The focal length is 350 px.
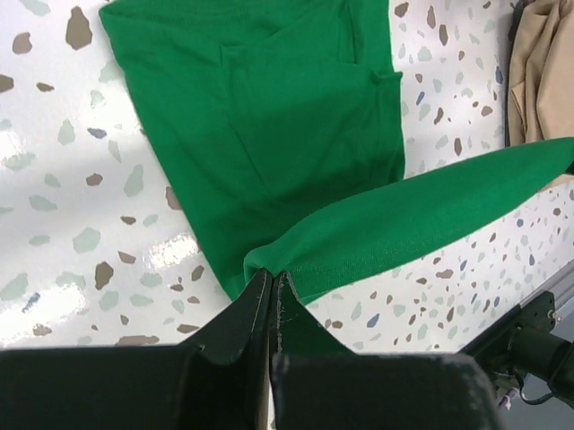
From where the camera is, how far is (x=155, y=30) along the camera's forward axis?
231mm

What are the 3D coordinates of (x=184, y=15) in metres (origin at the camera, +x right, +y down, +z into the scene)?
(-0.075, -0.141, 0.240)

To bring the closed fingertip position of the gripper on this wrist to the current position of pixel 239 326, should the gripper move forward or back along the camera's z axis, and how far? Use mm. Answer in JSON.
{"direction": "back", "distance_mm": 63}

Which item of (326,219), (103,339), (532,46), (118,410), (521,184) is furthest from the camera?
(532,46)

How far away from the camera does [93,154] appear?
234 mm

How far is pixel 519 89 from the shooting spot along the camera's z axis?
0.398 metres

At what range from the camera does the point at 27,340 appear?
0.235 metres

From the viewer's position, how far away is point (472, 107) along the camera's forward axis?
1.300 ft

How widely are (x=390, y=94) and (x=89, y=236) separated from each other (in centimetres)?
28.3

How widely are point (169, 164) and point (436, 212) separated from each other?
18.5 cm

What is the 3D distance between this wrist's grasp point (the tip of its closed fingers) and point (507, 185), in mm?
135

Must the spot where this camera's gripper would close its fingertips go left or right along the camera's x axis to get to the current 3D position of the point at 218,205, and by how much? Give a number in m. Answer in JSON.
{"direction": "left", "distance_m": 0.051}

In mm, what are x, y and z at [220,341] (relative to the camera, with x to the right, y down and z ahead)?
(-16, 27, 75)

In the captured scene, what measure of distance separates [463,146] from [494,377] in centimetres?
34.2

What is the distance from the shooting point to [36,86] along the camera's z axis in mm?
214

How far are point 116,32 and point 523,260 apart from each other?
557mm

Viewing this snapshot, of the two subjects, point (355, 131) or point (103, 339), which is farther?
point (355, 131)

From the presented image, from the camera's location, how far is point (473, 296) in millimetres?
459

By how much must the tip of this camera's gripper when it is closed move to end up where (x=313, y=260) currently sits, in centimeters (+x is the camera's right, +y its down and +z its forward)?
(1.7, -0.6, 0.6)

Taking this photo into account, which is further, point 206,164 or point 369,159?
point 369,159

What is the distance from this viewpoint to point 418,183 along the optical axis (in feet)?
0.583

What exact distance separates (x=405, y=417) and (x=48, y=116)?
0.264 metres

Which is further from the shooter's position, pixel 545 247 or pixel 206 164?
pixel 545 247

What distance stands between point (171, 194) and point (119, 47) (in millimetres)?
103

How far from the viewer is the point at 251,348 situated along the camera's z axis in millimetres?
72

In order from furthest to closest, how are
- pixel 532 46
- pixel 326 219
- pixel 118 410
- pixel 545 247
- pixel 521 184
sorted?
pixel 545 247
pixel 532 46
pixel 521 184
pixel 326 219
pixel 118 410

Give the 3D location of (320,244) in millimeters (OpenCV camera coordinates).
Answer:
(12, 12, 155)
